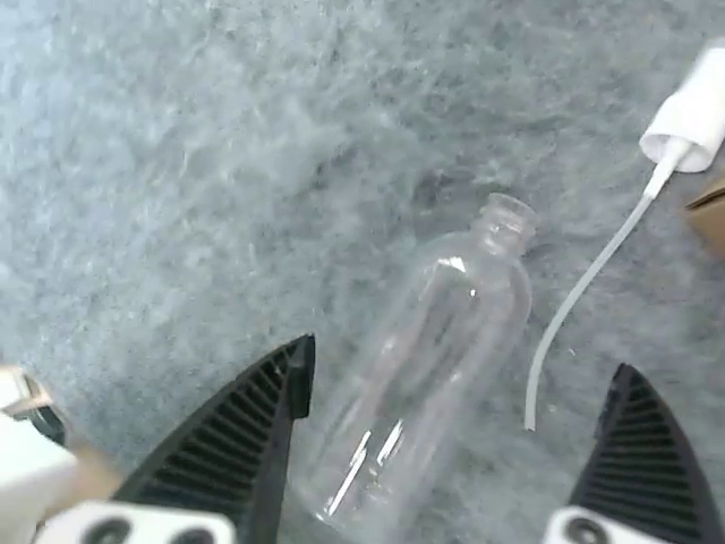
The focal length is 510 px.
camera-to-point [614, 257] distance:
7.4 inches
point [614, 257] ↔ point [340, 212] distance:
4.1 inches
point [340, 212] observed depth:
7.9 inches
